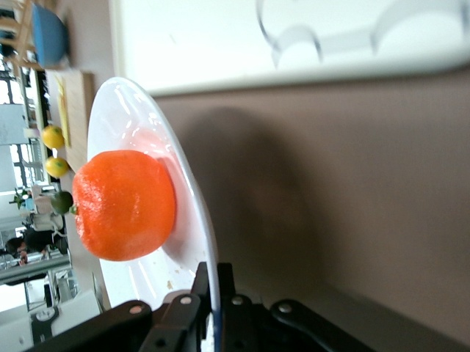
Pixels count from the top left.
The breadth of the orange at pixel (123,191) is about 2.4 in.
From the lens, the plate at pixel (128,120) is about 8.4 in away.
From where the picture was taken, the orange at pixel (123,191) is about 6.8 in away.
